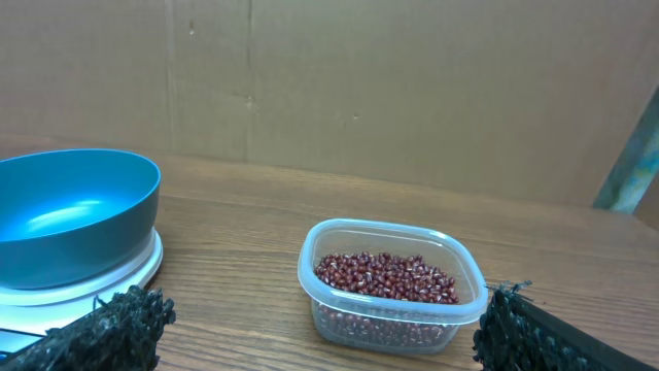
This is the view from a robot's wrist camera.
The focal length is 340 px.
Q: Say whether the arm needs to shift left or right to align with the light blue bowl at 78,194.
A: left
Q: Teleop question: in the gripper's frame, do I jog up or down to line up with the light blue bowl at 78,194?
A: down
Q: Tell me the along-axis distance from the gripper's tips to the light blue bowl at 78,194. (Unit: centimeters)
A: 25
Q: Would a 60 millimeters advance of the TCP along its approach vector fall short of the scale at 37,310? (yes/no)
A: yes
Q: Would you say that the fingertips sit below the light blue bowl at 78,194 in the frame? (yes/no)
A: yes
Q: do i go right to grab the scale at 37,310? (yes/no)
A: no
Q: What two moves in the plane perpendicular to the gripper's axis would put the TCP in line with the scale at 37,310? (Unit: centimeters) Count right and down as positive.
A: (-23, 13)
